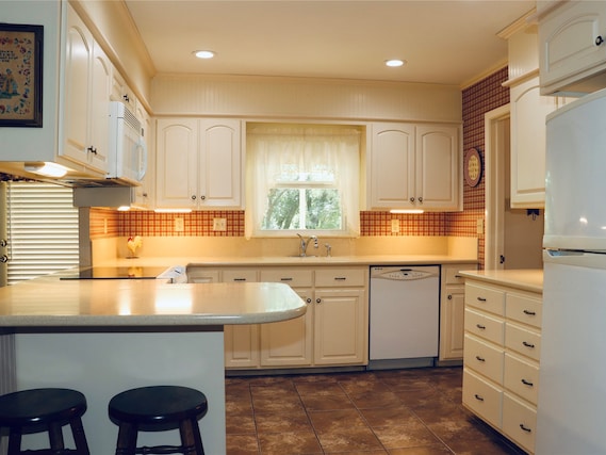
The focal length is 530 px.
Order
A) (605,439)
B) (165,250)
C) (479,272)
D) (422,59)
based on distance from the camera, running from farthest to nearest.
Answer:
(165,250) > (422,59) > (479,272) > (605,439)

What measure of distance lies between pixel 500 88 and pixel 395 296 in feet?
5.83

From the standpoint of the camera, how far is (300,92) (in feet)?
14.3

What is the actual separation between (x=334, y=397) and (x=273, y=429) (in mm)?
669

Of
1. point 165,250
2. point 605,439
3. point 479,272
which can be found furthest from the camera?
point 165,250

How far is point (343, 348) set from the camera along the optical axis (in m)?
4.17

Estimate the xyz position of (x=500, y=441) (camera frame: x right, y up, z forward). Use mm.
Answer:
(1087, -1181, 2882)

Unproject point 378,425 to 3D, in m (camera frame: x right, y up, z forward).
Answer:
(0.45, -1.18, 3.12)

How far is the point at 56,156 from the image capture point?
6.24 feet

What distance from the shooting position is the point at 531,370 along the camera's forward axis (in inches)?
98.7

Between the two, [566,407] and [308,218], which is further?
[308,218]

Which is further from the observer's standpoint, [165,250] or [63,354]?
[165,250]

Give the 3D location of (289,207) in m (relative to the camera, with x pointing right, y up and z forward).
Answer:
(-0.12, 0.18, 4.76)

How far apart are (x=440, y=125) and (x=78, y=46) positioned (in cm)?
320

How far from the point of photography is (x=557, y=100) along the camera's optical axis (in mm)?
2729

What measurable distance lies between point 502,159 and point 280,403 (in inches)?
94.7

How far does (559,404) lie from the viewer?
1.95 m

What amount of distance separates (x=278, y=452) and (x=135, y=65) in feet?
8.36

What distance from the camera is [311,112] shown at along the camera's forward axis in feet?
14.3

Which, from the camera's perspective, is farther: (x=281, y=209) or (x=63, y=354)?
(x=281, y=209)

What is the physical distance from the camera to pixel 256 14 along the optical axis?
10.0 ft

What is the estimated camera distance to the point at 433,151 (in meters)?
4.51

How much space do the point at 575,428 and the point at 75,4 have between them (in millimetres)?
2416
